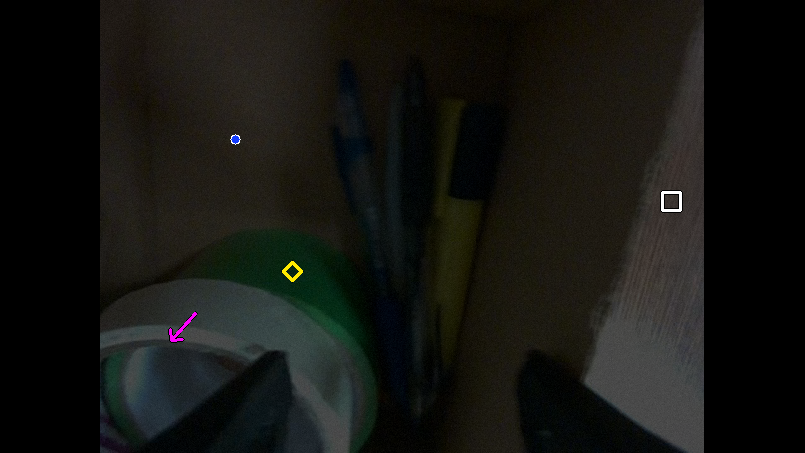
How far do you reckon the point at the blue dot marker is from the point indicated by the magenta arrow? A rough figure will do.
87 millimetres.
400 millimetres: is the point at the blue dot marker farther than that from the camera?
No.
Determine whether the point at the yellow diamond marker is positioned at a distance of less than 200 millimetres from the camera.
Yes.
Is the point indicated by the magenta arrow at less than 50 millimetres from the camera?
No.
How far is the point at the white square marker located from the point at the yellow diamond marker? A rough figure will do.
163 millimetres.
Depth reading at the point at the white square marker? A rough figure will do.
176 millimetres.
